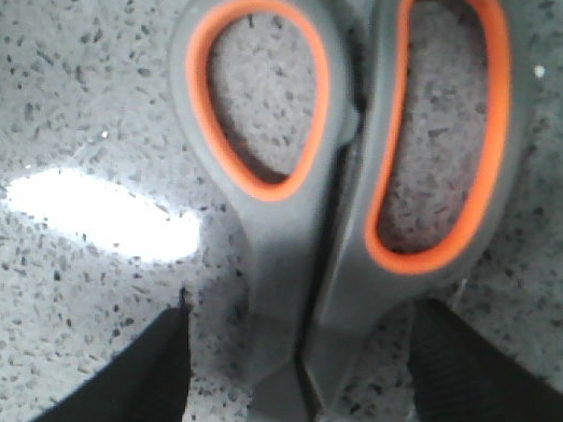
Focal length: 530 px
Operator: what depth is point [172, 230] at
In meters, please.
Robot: approx. 0.131 meters
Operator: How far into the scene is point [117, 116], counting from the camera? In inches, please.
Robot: approx. 5.0 inches
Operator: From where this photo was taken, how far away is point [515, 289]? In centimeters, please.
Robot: approx. 12.7 centimeters
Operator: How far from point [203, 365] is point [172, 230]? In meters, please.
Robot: approx. 0.035 meters
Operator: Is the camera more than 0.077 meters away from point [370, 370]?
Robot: yes
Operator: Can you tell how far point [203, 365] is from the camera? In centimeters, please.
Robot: approx. 13.5 centimeters
